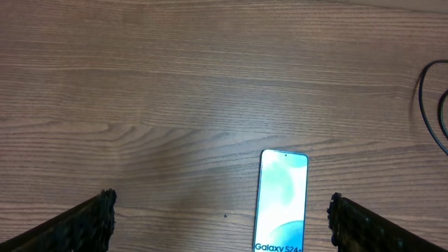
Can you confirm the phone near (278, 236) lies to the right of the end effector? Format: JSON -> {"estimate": true}
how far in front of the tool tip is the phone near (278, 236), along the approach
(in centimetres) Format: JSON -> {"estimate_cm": 16}
